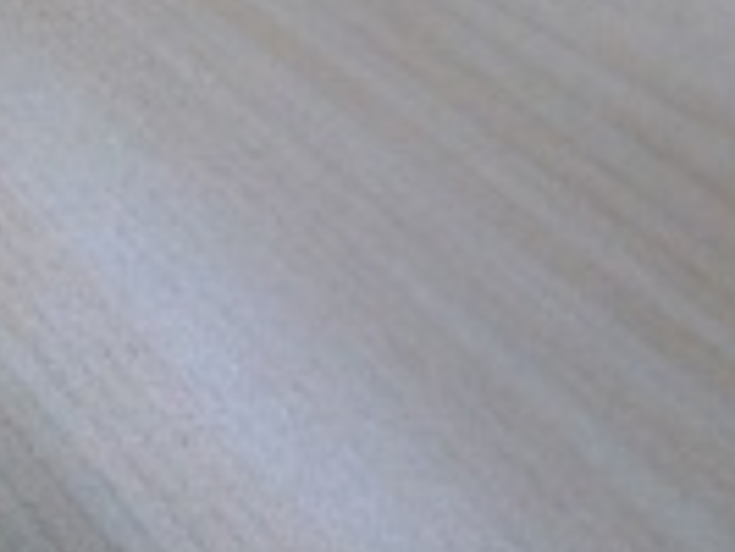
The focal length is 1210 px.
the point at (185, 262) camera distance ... 11.8 centimeters
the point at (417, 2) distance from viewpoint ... 13.8 centimeters
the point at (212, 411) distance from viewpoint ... 10.9 centimeters
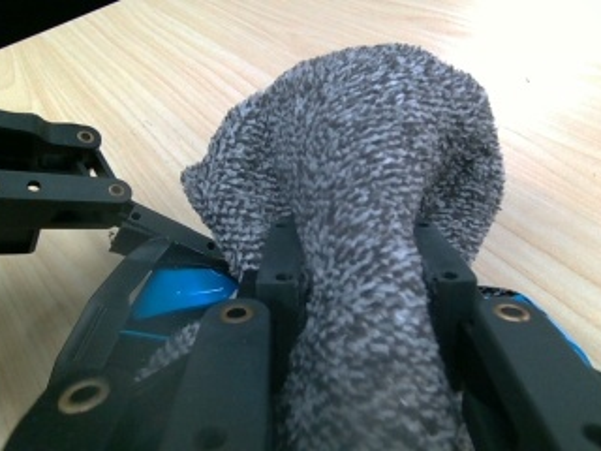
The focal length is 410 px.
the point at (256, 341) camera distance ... 6.2 centimeters
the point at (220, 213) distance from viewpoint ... 9.1 centimeters
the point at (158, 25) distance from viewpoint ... 32.3 centimeters
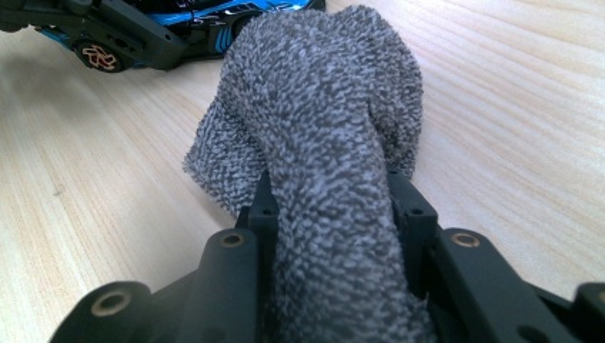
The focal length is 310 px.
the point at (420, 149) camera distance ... 12.2 centimeters
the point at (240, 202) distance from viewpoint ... 9.3 centimeters
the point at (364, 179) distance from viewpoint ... 6.8 centimeters
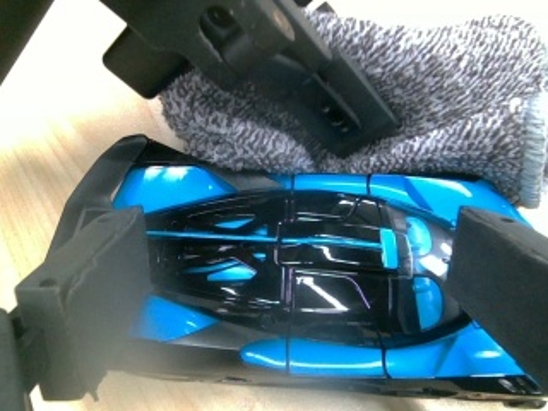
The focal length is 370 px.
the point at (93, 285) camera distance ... 6.4 centimeters
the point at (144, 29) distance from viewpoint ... 6.9 centimeters
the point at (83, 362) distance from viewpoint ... 6.2 centimeters
